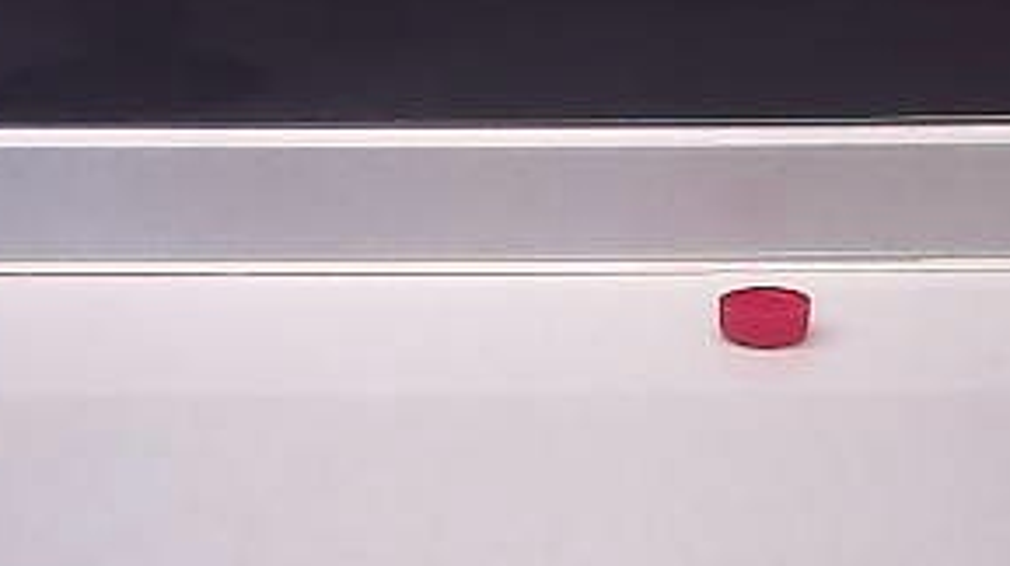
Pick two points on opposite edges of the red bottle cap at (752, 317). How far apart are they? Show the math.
Actual size ≈ 3.2 cm
Edges: (721, 317), (809, 317)
Size in the image = 809 - 721 = 88 px
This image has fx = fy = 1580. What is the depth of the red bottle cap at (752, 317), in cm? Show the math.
Distance = focal length · actual size / size in the image = 1580 · 3.2 / 88 = 57.5 cm
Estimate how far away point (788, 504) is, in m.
0.45
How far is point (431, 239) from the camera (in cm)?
64.6
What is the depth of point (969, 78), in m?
0.65
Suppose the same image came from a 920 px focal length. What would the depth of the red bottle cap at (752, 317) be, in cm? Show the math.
Distance = focal length · actual size / size in the image = 920 · 3.2 / 88 = 33.5 cm
